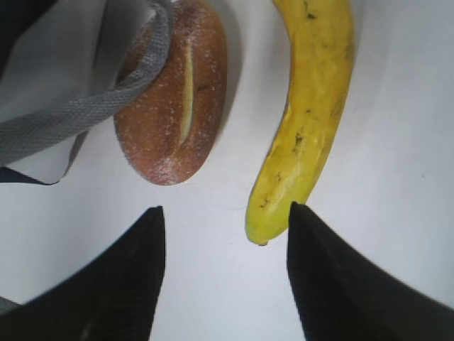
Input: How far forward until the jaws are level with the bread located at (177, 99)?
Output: 11.0 centimeters.
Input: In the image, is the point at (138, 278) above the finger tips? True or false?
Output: False.
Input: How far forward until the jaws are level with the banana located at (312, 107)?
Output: 10.9 centimeters.
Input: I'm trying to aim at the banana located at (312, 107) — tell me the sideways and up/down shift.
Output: 5.6 centimeters right, then 1.2 centimeters up.
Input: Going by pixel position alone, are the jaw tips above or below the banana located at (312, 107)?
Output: Below.
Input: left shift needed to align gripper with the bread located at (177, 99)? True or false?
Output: True.
